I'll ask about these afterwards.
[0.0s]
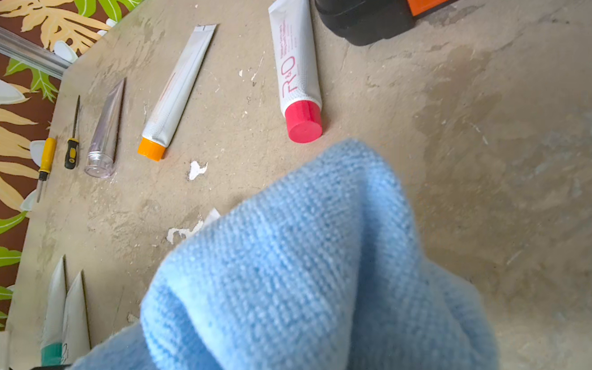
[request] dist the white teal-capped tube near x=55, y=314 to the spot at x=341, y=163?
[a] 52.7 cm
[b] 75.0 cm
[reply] a
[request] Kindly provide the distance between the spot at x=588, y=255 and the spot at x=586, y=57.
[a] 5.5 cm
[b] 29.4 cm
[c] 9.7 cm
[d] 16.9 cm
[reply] c
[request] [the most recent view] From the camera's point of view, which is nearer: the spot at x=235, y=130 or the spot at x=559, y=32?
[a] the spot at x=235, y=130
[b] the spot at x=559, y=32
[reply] b
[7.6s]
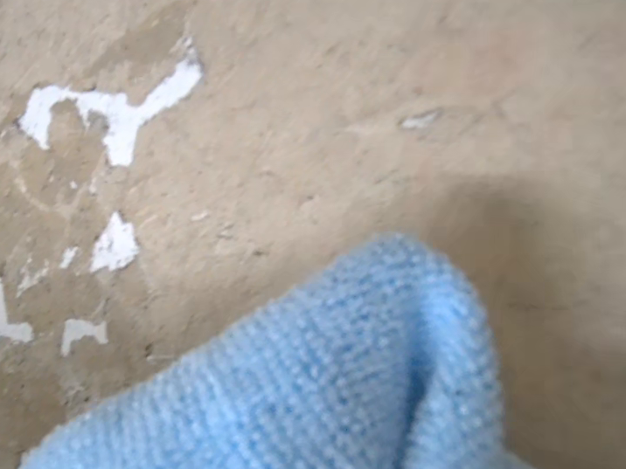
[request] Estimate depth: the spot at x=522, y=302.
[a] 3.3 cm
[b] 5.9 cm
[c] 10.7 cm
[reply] c
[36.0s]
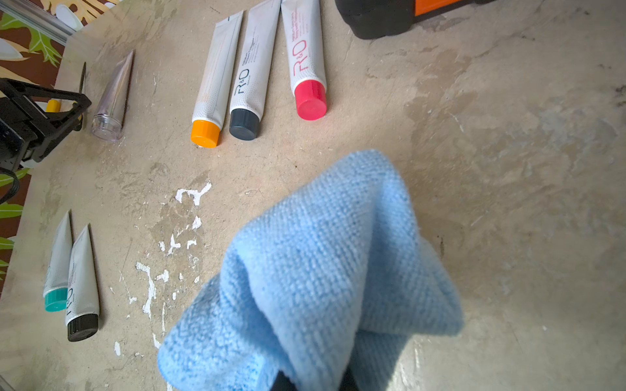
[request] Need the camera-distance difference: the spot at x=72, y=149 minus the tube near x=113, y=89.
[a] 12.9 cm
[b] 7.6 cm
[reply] b
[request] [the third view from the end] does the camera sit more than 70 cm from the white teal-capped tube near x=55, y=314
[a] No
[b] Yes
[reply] a
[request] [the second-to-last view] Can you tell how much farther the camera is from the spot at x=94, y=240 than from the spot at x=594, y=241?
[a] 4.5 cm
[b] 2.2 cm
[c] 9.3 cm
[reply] a
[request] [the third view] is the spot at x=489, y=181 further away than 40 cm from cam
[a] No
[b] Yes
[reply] a
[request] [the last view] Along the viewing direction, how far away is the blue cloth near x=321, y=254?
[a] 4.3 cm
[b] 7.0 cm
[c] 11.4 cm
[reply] b
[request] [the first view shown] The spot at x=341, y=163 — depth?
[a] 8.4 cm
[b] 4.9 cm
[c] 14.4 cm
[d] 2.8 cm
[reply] a
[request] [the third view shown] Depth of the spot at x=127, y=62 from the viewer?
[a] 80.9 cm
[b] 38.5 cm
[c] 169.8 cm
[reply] b
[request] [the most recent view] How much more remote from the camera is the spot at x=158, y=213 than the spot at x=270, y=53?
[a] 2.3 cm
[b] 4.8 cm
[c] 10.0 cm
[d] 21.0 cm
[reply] b
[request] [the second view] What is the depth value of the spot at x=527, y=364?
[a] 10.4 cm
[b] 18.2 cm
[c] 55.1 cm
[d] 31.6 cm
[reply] a
